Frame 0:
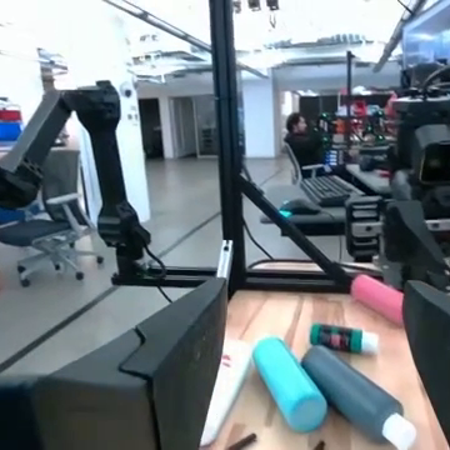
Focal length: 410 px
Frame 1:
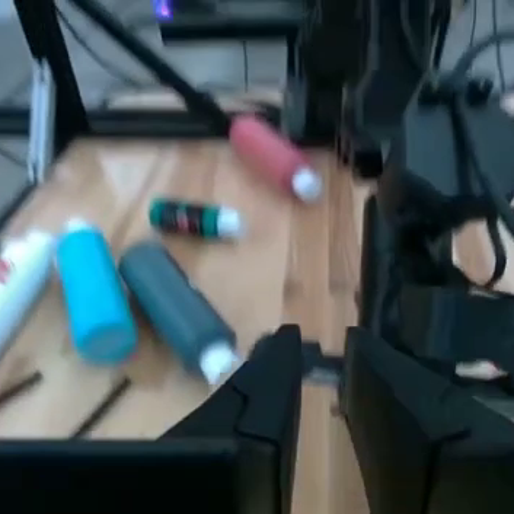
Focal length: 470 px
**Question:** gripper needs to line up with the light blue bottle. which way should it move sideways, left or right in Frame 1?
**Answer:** Left.

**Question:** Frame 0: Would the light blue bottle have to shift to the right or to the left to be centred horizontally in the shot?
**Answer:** Left.

